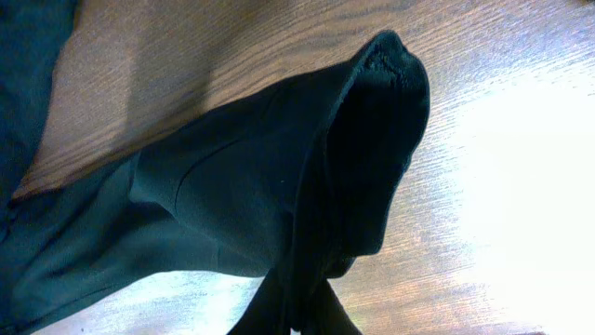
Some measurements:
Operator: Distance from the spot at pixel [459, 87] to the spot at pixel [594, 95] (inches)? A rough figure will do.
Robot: 3 inches
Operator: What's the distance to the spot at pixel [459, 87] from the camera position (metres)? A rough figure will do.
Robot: 0.21 metres
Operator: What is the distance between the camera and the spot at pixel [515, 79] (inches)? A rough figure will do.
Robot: 8 inches
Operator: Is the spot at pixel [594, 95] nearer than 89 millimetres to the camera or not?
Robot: no
